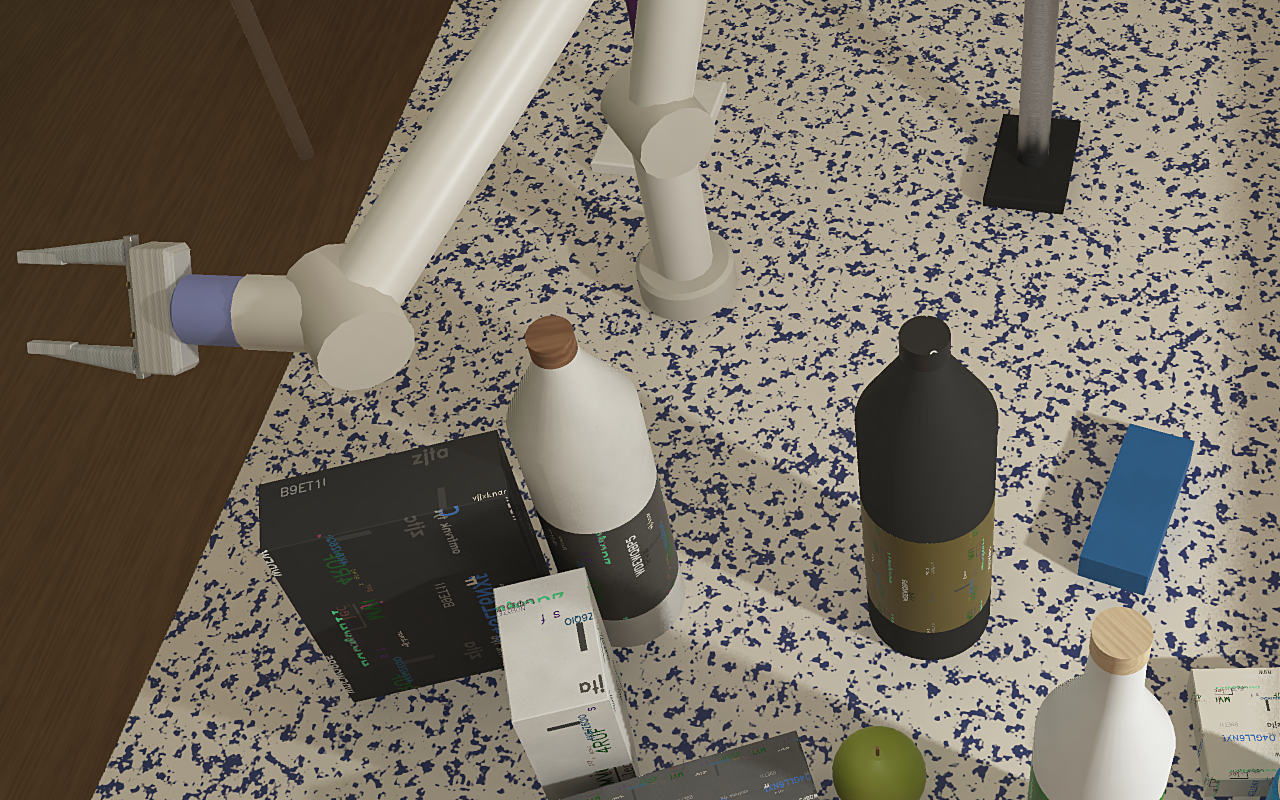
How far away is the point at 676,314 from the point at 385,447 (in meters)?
0.27

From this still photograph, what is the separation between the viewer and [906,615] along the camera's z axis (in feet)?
3.60

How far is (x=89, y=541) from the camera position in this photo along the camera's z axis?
89.75 inches

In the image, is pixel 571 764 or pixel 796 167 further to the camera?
pixel 796 167

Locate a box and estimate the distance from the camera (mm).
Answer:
(564, 684), 996 mm

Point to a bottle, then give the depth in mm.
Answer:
(927, 496), 976 mm

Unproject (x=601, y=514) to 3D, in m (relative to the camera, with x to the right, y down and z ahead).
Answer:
(-0.025, 0.075, 1.045)

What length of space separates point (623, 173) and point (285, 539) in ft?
1.94

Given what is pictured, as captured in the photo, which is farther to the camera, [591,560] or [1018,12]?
[1018,12]

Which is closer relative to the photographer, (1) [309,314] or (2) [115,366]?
(1) [309,314]

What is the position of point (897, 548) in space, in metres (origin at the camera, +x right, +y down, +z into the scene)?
(0.168, 0.097, 1.033)

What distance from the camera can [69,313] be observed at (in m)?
2.58

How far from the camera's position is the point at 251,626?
124.4 centimetres

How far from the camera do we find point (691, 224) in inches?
51.34

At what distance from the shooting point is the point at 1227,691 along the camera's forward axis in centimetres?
106.1

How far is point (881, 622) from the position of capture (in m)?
1.13

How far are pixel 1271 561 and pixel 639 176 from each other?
55.8cm

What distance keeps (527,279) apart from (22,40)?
2047mm

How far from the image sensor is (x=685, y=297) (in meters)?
1.34
